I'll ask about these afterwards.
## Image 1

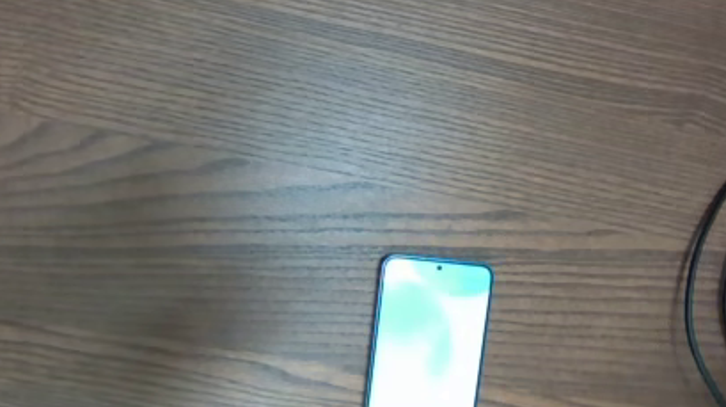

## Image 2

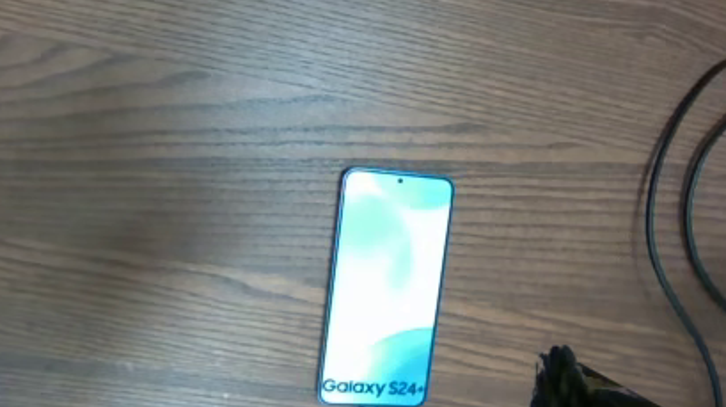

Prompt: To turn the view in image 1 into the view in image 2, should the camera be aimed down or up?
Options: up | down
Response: down

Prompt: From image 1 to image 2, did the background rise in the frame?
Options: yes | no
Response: yes

